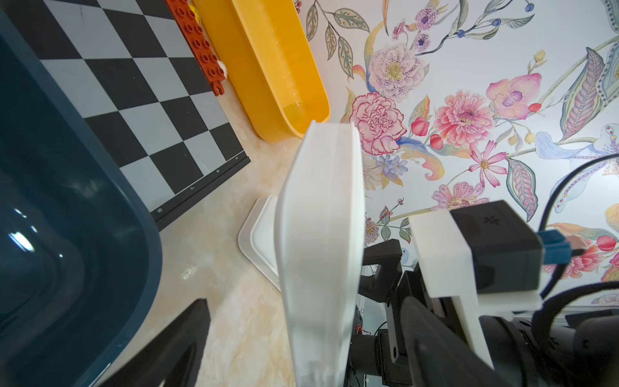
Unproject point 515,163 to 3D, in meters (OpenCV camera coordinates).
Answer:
(0.484, -0.054, 0.501)

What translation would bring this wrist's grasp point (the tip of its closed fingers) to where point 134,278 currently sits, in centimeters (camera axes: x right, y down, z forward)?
(-10.1, -0.1, 3.2)

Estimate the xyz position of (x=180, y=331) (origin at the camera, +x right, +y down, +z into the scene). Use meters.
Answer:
(-0.043, 0.045, 0.074)

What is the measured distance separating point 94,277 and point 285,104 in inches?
16.11

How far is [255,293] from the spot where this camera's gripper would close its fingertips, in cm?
21.4

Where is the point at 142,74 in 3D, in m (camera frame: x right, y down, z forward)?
(-0.138, -0.090, 0.183)

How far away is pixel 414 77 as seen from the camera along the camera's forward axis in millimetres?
503

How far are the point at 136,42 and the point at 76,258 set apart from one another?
16.5cm

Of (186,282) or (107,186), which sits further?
(186,282)

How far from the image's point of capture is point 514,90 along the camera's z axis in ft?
1.485

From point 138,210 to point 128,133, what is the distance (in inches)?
2.86

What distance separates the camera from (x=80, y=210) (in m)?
0.133

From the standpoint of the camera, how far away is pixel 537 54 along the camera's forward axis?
42.1 centimetres

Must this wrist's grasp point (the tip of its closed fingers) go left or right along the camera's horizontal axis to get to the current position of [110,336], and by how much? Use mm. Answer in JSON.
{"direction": "left", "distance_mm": 99}

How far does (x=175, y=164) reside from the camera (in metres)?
0.191

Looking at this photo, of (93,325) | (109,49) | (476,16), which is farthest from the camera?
(476,16)

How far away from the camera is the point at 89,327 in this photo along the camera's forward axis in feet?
0.391

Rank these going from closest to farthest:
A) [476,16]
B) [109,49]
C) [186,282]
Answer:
[109,49] → [186,282] → [476,16]

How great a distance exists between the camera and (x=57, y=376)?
0.330 ft

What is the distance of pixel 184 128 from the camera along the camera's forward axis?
206 mm

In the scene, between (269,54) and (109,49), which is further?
(269,54)

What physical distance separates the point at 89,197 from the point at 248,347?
8.70 inches

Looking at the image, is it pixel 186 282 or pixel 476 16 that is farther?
pixel 476 16

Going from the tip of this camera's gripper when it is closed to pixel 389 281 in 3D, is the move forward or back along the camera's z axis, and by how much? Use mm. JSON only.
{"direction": "forward", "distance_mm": 80}

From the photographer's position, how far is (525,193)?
0.518 m

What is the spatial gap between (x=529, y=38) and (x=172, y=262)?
0.682 m

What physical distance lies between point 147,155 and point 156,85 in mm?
63
